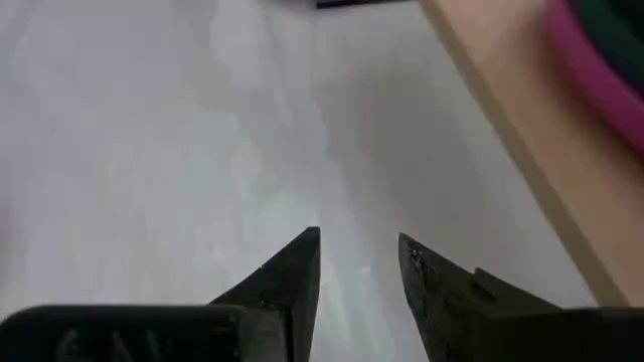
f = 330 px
With respect to the gripper tips, the lateral displacement of the pink plate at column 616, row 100 is 4.0 inches right.
The pink plate appears at a camera distance of 4.9 inches.
